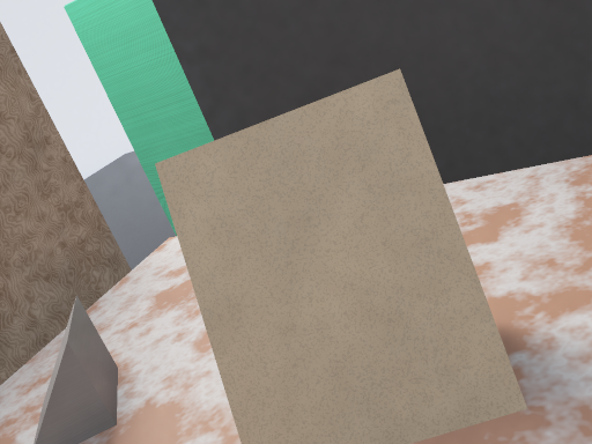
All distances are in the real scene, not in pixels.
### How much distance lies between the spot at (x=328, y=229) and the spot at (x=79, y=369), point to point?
22 cm

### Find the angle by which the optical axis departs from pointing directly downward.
71°

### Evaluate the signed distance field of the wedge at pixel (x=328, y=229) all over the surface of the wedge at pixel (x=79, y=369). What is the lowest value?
12 cm

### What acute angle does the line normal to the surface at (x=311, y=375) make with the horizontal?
28°

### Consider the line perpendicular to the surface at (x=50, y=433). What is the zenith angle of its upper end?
90°

